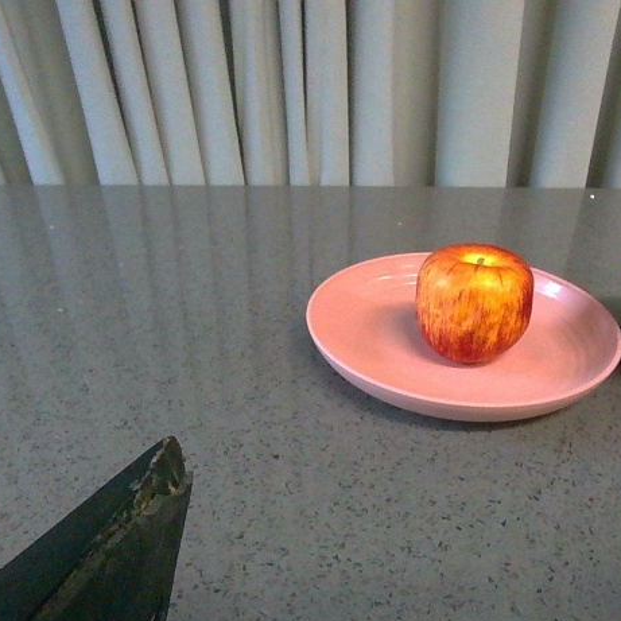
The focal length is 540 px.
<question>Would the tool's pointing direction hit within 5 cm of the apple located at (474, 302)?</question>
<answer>no</answer>
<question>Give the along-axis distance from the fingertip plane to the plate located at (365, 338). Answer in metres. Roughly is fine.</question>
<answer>0.23 m</answer>
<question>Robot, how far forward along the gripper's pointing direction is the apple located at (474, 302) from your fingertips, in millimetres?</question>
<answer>183 mm</answer>
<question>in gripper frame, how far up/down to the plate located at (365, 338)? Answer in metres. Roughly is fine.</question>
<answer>0.11 m down</answer>
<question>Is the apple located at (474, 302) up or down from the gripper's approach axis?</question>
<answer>down</answer>
